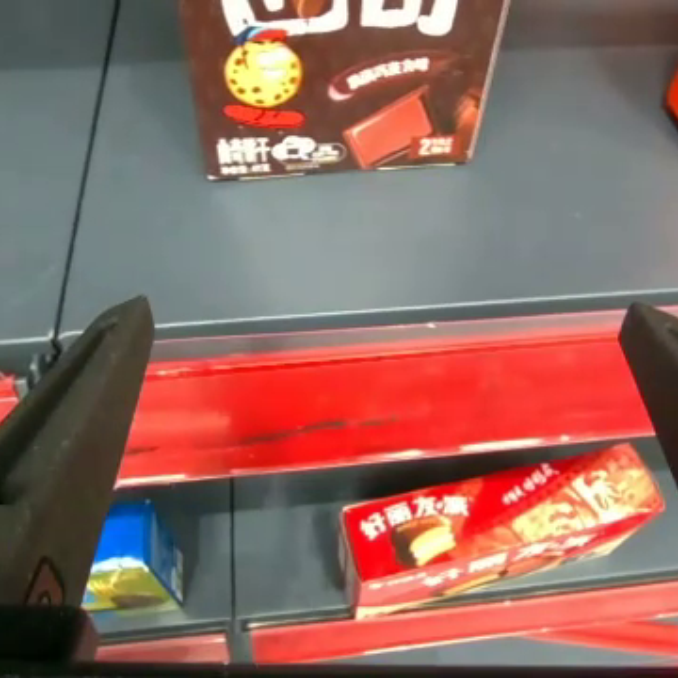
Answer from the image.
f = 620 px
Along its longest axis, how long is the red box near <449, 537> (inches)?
That's around 9.7 in.
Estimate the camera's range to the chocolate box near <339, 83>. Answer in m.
Around 0.183 m.
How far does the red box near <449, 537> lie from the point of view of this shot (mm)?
The red box near <449, 537> sits about 450 mm away.
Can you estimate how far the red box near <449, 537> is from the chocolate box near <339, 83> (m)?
0.356 m
